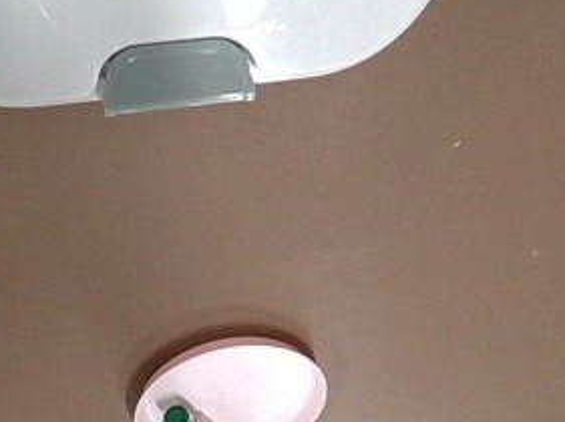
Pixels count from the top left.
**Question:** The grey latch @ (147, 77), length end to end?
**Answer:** 0.061 m.

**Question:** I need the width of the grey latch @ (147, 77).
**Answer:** 0.026 m.

